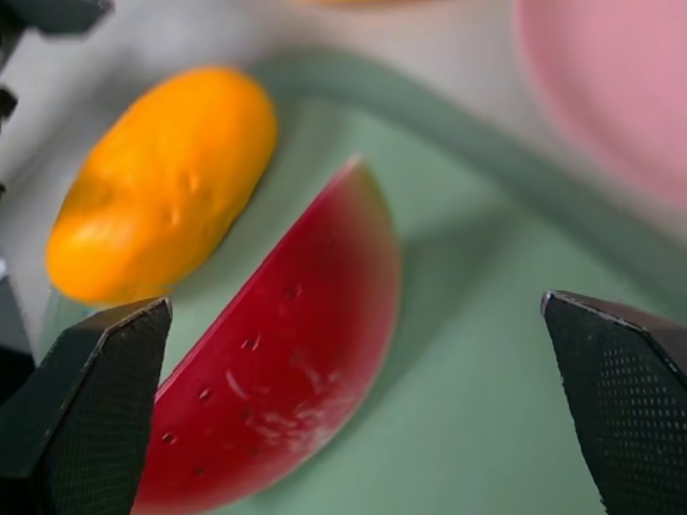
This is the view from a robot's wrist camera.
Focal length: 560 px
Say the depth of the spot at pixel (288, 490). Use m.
Estimated at 0.187 m.
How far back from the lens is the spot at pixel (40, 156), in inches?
It's 13.1 in away.
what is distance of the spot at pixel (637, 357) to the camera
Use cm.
Somewhere near 7.6 cm.
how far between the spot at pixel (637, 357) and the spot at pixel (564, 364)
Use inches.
Close to 0.8 in.
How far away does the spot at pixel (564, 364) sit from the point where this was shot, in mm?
It's about 96 mm away.
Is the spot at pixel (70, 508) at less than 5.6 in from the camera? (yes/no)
yes
